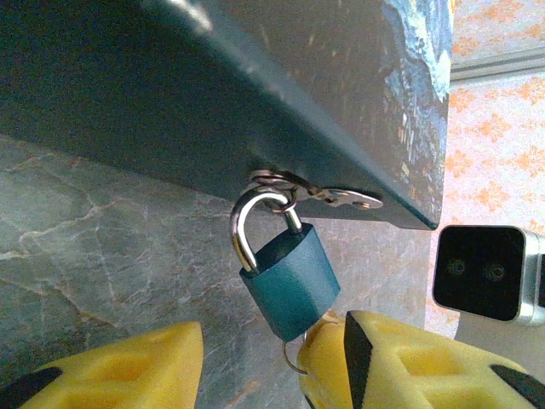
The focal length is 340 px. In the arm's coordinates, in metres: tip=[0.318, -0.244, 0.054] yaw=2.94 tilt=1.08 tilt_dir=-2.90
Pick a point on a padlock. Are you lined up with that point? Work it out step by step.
Padlock: at (289, 277)
Going straight down, the gripper lands at: (271, 329)
Error right in the picture ≈ 0.002 m
Error up in the picture ≈ 0.016 m
Picture right, in the arm's axes = (cos(yaw), sin(yaw)) = (cos(2.94), sin(2.94)) = (-0.980, 0.200)
Picture up, in the arm's axes = (-sin(yaw), cos(yaw)) = (-0.200, -0.980)
Move = error right × picture right + error up × picture up = 0.002 × (-0.980, 0.200) + 0.016 × (-0.200, -0.980) = (-0.005, -0.015) m
Target = tip + move = (0.318, -0.244) + (-0.005, -0.015) = (0.313, -0.259) m
Distance to move = √((-0.005)² + (-0.015)²) = 0.016 m
Lined up (within 0.02 m)? 0.016 < 0.02, so yes
